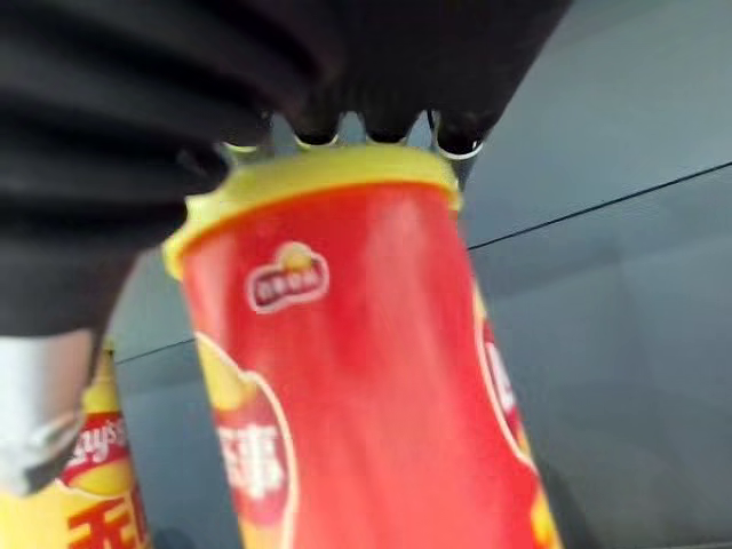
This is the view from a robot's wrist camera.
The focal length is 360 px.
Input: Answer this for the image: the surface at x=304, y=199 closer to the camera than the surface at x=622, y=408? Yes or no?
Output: yes
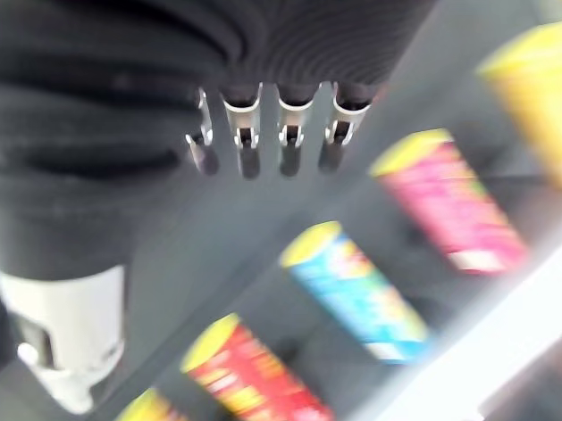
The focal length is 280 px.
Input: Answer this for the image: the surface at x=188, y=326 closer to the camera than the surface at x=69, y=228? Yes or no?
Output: no
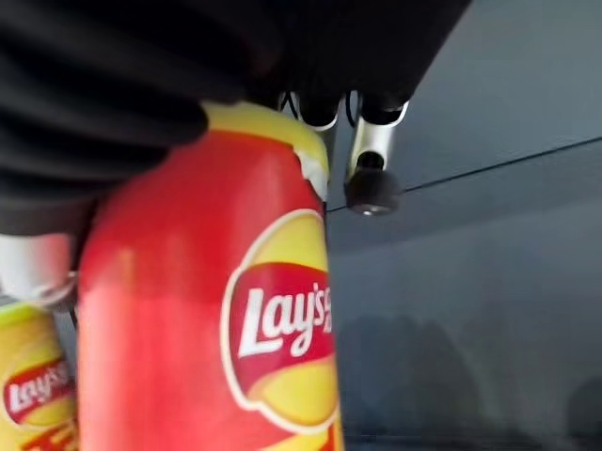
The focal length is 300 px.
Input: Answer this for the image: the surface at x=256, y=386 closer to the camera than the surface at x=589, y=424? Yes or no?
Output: yes
